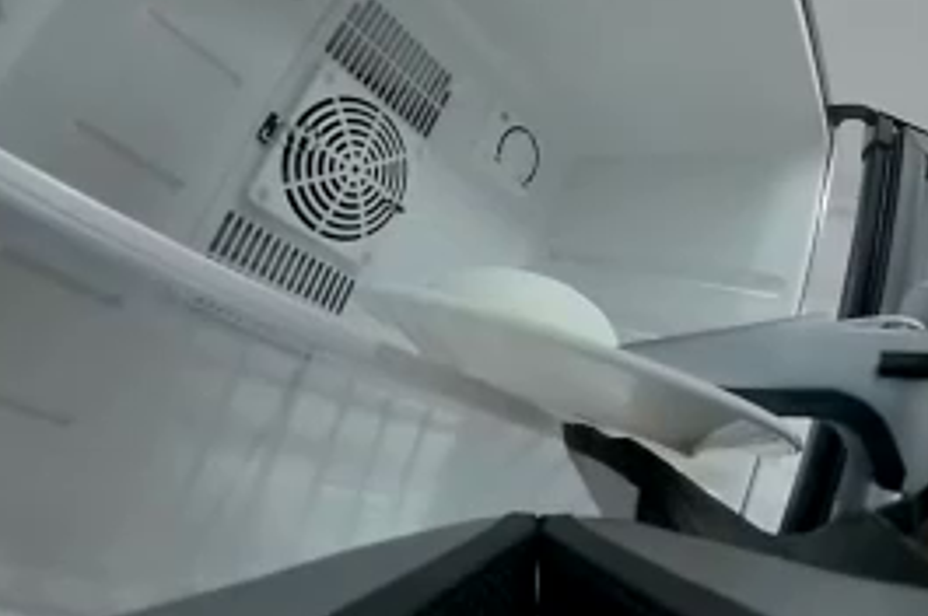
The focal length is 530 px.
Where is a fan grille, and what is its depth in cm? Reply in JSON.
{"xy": [344, 162], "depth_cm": 28.2}
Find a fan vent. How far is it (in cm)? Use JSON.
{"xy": [365, 43], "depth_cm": 28.8}
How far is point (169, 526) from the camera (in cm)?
22.9
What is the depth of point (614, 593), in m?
0.080
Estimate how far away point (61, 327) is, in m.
0.189
